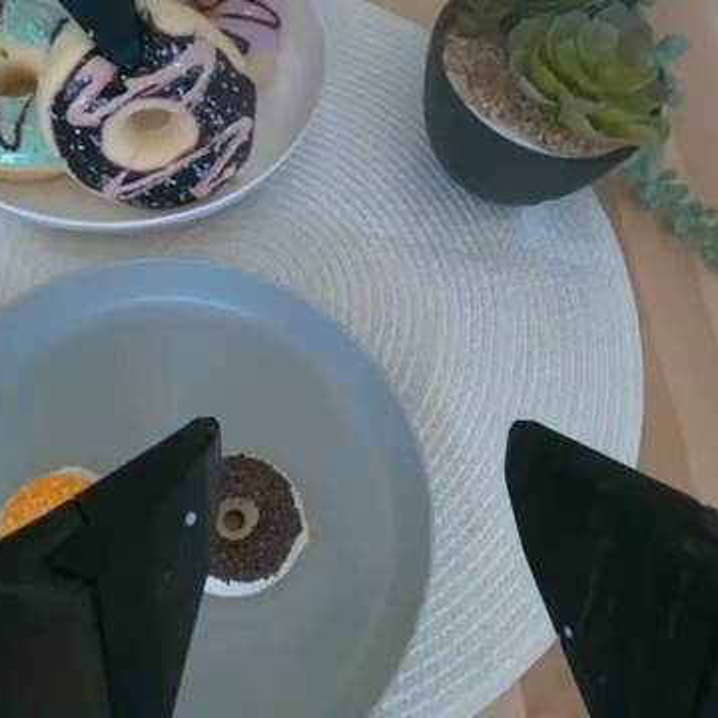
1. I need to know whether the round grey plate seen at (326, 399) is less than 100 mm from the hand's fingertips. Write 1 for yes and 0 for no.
0
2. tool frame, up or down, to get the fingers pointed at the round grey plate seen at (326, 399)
down
